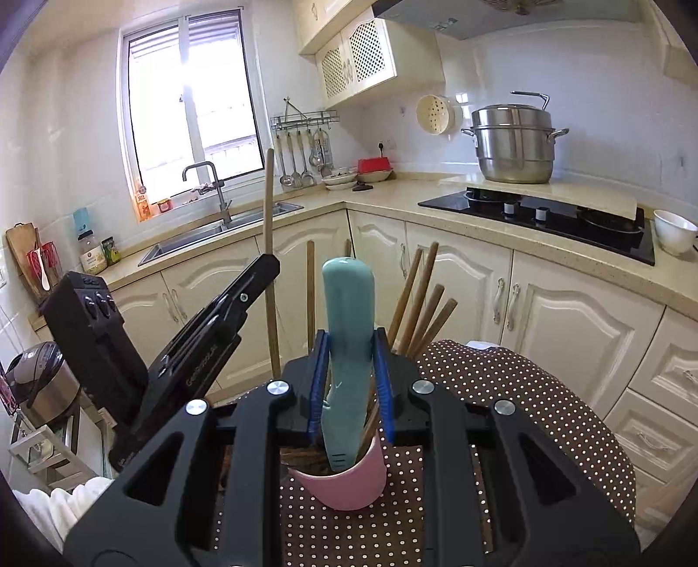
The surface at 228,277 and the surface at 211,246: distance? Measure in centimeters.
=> 14.5
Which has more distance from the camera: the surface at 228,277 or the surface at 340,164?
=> surface at 340,164
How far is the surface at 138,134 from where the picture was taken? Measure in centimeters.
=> 110.1
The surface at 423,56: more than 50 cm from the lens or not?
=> yes
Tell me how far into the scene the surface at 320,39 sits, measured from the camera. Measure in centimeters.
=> 112.6
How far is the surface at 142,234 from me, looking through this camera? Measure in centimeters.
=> 121.2
